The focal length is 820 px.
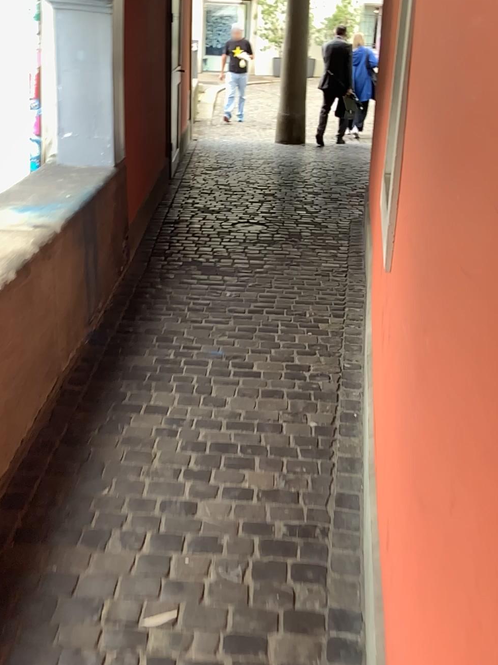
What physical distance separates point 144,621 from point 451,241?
1.29 metres

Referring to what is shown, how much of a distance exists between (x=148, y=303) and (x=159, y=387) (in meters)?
1.08

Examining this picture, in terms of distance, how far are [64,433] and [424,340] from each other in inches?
72.9

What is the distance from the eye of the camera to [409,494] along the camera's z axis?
1.46m

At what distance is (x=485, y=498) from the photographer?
96 centimetres

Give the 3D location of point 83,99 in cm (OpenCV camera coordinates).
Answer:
(-88, -124, 427)

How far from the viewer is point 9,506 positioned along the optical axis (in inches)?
94.7

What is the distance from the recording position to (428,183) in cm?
133

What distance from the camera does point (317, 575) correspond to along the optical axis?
2.17m

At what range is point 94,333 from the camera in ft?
12.5

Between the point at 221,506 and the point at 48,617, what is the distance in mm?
642

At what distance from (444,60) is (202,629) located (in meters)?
1.39

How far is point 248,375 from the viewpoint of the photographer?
134 inches

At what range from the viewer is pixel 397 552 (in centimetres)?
157

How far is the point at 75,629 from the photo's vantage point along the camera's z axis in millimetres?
1948

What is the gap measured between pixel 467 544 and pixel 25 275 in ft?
6.46

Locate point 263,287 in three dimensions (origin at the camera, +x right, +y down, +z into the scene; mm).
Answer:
(81, -251, 4534)

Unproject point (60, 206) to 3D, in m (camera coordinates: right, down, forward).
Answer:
(-0.80, -0.53, 3.41)
